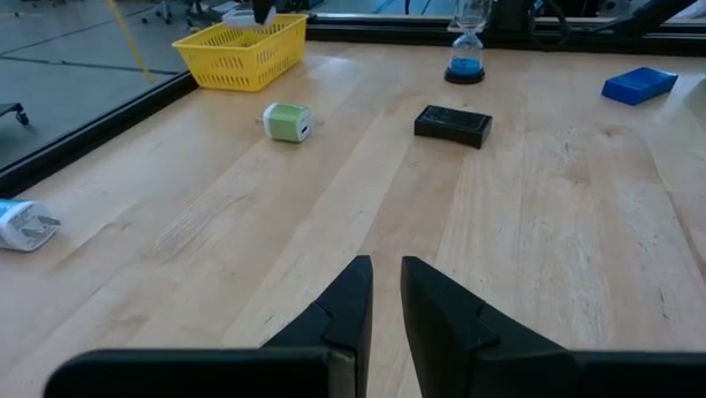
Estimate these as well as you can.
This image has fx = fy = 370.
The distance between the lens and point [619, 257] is 9 inches.
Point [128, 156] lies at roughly 14 inches from the camera.
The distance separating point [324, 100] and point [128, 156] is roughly 8 inches.
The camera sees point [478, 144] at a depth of 12 inches.
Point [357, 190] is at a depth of 11 inches.
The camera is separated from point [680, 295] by 8 inches.
